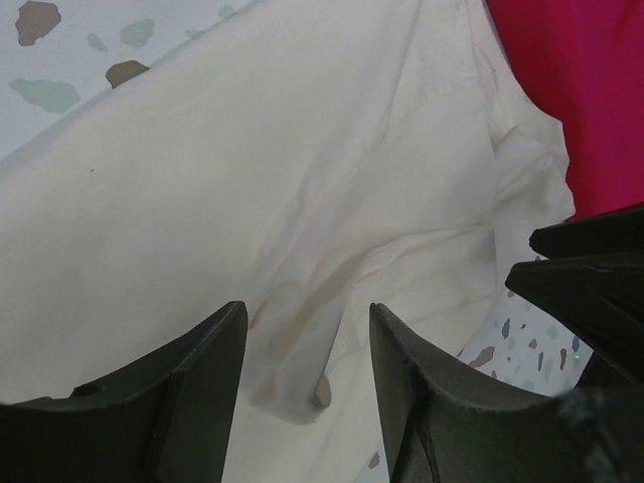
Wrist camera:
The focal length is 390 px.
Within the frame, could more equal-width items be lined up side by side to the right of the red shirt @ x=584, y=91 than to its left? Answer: no
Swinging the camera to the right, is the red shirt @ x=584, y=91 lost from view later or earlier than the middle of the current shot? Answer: later
